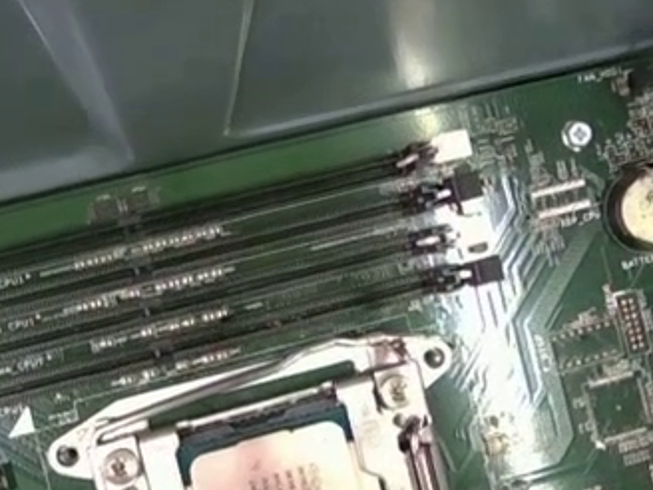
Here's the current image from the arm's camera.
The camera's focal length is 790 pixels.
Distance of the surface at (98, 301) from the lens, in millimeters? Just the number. 191
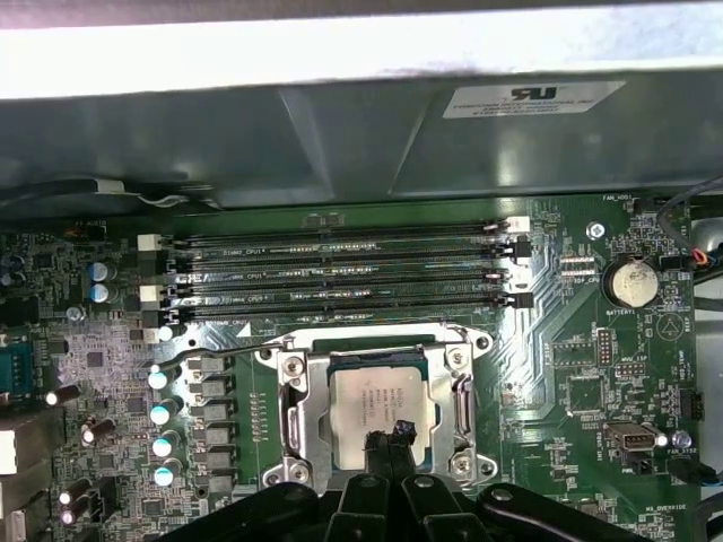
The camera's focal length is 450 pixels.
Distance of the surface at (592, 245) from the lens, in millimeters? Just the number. 198
